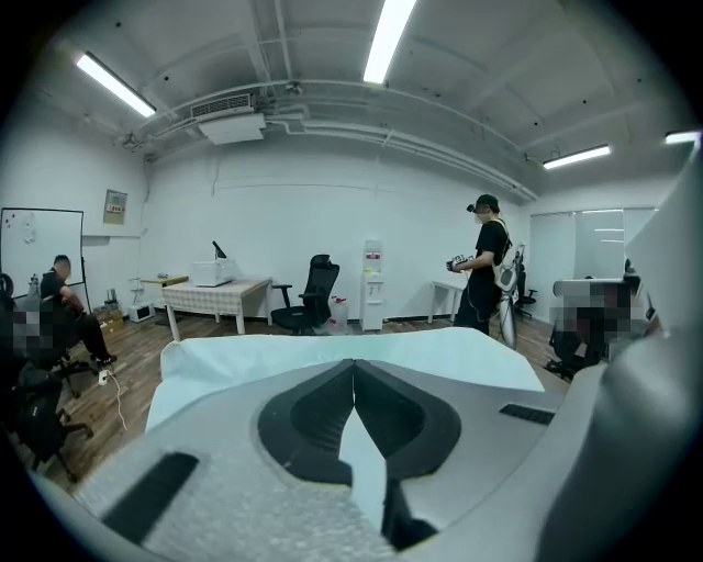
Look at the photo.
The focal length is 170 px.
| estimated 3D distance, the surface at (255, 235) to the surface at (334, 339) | 7.3 feet. |
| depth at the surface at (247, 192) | 6.8 feet. |
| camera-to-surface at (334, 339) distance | 2.1 feet. |
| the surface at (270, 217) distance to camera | 7.1 feet. |
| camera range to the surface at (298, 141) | 6.8 feet. |
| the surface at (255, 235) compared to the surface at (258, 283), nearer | The surface at (258, 283). |
